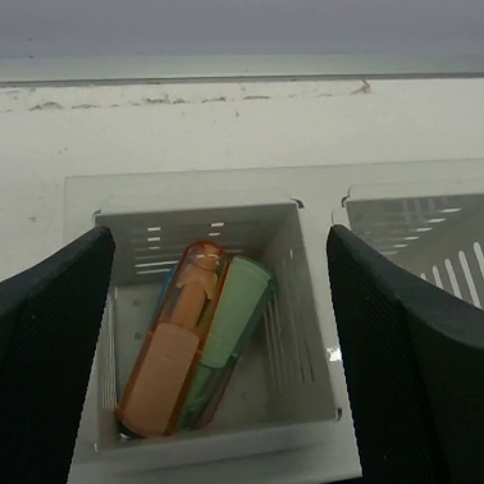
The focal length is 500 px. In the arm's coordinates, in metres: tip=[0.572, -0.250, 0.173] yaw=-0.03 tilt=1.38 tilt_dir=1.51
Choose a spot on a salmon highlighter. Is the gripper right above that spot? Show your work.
Salmon highlighter: at (160, 375)
Spot straight below the gripper: (199, 319)
Offset right in the picture ≈ -0.014 m
Offset up in the picture ≈ -0.021 m
Picture right, in the arm's axes = (cos(yaw), sin(yaw)) = (cos(-0.03), sin(-0.03)) = (1.000, -0.030)
Picture up, in the arm's axes = (-sin(yaw), cos(yaw)) = (0.030, 1.000)
Move = offset right × picture right + offset up × picture up = -0.014 × (1.000, -0.030) + (-0.021) × (0.030, 1.000) = (-0.015, -0.021) m
Goal = tip + move = (0.572, -0.250) + (-0.015, -0.021) = (0.557, -0.271) m
Length of the move = √((-0.015)² + (-0.021)²) = 0.026 m
Lined up (within 0.02 m)? 0.026 ≥ 0.02, so no
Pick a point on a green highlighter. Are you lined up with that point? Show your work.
Green highlighter: at (237, 311)
Spot straight below the gripper: (199, 319)
Offset right in the picture ≈ 0.016 m
Offset up in the picture ≈ 0.005 m
Picture right, in the arm's axes = (cos(yaw), sin(yaw)) = (cos(-0.03), sin(-0.03)) = (1.000, -0.030)
Picture up, in the arm's axes = (-sin(yaw), cos(yaw)) = (0.030, 1.000)
Move = offset right × picture right + offset up × picture up = 0.016 × (1.000, -0.030) + 0.005 × (0.030, 1.000) = (0.016, 0.005) m
Goal = tip + move = (0.572, -0.250) + (0.016, 0.005) = (0.588, -0.245) m
Length of the move = √(0.016² + 0.005²) = 0.017 m
Lined up (within 0.02 m)? 0.017 < 0.02, so yes
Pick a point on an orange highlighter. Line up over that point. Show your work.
Orange highlighter: at (196, 277)
Spot straight below the gripper: (199, 319)
Offset right in the picture ≈ -0.003 m
Offset up in the picture ≈ 0.017 m
Picture right, in the arm's axes = (cos(yaw), sin(yaw)) = (cos(-0.03), sin(-0.03)) = (1.000, -0.030)
Picture up, in the arm's axes = (-sin(yaw), cos(yaw)) = (0.030, 1.000)
Move = offset right × picture right + offset up × picture up = -0.003 × (1.000, -0.030) + 0.017 × (0.030, 1.000) = (-0.002, 0.017) m
Goal = tip + move = (0.572, -0.250) + (-0.002, 0.017) = (0.570, -0.233) m
Length of the move = √((-0.002)² + 0.017²) = 0.017 m
Lined up to begin with (within 0.02 m)? 0.017 < 0.02, so yes
